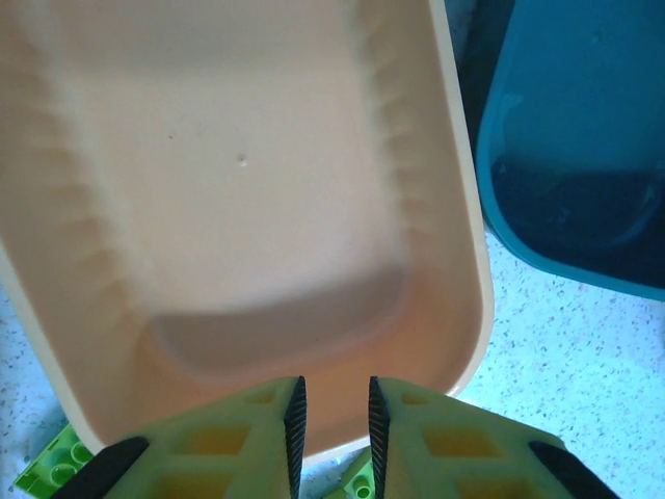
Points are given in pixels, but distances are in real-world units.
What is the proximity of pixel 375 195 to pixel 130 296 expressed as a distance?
0.130 m

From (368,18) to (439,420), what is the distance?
171mm

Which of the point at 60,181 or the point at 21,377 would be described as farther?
the point at 21,377

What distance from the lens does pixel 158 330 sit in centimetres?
20.1

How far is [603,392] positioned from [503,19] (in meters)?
0.236

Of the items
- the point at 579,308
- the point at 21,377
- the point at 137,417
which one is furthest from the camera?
the point at 579,308

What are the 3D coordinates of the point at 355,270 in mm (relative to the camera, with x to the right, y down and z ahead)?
(12, 11, 212)

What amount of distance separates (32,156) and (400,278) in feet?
0.582

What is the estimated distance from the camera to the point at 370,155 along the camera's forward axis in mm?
202

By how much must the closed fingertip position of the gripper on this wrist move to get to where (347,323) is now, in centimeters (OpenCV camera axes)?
(0.7, 0.6, 12.4)

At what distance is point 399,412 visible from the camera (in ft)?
0.232

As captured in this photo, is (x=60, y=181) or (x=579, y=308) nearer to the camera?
(x=60, y=181)

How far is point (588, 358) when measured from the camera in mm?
253

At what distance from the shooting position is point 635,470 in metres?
0.278

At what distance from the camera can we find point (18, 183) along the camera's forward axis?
155 mm

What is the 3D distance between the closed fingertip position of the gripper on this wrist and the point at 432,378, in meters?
0.100

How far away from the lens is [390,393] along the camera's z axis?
0.258 feet

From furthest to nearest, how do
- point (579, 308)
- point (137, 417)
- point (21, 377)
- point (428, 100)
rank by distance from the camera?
point (579, 308) → point (21, 377) → point (137, 417) → point (428, 100)

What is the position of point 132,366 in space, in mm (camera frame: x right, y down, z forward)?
(-94, 55, 189)

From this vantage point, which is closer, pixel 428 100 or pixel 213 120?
pixel 428 100

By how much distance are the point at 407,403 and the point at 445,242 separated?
4.33 inches

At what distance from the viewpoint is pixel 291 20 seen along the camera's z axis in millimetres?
183

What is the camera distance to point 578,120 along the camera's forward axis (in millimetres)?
218

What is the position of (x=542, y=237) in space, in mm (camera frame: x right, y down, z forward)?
(118, -6, 225)

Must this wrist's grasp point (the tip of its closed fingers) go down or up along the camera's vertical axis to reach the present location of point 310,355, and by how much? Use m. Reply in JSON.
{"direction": "down", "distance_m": 0.023}

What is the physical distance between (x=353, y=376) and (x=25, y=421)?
168 millimetres

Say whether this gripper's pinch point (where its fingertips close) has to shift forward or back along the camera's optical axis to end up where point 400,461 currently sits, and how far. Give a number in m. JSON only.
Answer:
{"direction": "back", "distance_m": 0.035}
